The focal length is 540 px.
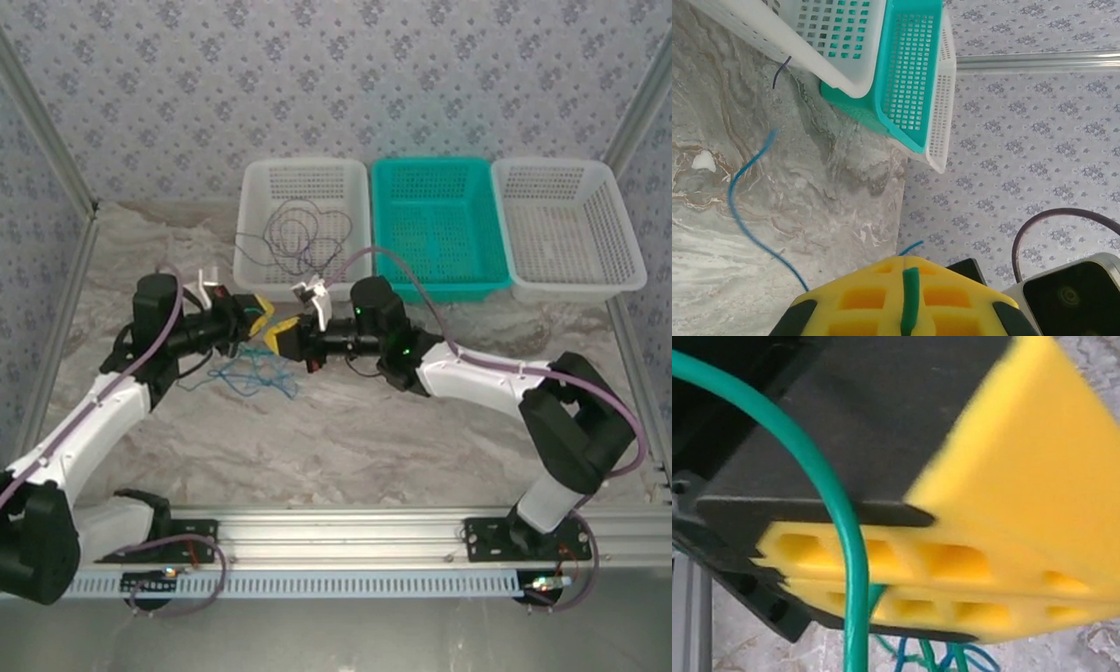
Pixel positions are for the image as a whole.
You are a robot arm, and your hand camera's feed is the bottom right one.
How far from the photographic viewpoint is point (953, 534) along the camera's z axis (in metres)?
0.072

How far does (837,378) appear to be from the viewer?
85mm

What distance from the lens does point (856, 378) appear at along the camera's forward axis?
0.084 m

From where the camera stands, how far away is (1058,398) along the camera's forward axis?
7.7cm

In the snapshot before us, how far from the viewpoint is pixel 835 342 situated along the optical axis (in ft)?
0.295

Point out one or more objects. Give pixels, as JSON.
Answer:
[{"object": "green cable", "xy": [819, 470]}]

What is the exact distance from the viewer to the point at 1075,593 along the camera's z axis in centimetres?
7.8

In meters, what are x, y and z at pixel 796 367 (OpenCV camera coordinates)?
(-0.019, -0.026, 0.100)

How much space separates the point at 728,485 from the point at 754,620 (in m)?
0.422

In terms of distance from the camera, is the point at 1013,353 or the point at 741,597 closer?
the point at 1013,353

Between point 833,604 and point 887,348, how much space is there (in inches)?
1.91

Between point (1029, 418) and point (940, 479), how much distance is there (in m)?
0.016

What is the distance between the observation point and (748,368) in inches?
4.10

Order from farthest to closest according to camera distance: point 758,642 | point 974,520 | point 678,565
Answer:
point 678,565, point 758,642, point 974,520

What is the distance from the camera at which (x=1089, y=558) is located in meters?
0.075

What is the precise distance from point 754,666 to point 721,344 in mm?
380

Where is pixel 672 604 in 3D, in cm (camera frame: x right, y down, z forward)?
(-23.9, 10.8, 55.9)
